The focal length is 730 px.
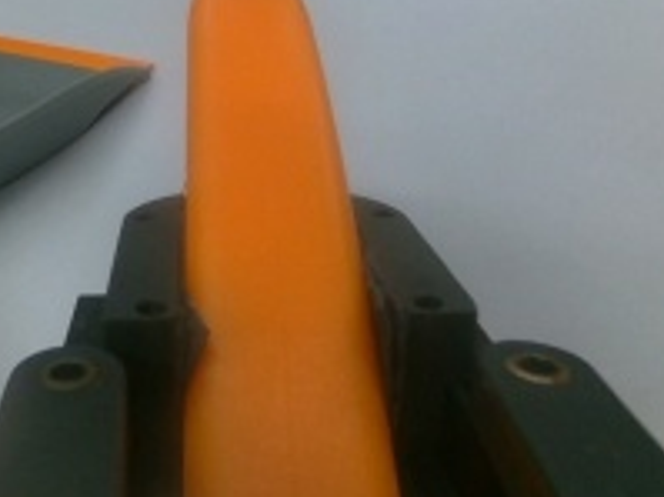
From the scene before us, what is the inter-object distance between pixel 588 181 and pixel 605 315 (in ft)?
0.148

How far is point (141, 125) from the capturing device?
24.5 centimetres

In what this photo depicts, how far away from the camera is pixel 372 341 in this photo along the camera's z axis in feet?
0.279

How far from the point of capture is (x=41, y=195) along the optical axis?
22.3 cm

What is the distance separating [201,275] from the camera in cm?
8.9

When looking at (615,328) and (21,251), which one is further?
(21,251)

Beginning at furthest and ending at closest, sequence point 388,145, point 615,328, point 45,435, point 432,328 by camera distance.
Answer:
1. point 388,145
2. point 615,328
3. point 432,328
4. point 45,435

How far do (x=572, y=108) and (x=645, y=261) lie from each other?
0.200ft

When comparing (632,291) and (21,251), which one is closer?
(632,291)

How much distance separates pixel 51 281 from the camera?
0.648 ft

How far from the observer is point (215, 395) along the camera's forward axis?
0.256 ft

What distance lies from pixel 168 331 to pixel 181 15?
9.69 inches

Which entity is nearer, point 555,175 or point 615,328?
point 615,328

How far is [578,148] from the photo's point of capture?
0.727ft

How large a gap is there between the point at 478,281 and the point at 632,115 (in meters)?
0.079

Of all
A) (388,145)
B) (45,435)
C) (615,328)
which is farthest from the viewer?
(388,145)

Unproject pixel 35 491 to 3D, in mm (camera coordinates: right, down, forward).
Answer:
(-22, 18, 52)

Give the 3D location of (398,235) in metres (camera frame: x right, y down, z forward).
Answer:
(0.008, -0.002, 0.098)

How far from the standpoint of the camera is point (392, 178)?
21.8cm

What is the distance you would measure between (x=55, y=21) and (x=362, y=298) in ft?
0.877

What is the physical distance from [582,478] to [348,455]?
0.023 metres

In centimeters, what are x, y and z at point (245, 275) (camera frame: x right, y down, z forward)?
(-1.1, 0.3, 8.8)

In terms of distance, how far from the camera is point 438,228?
8.01 inches
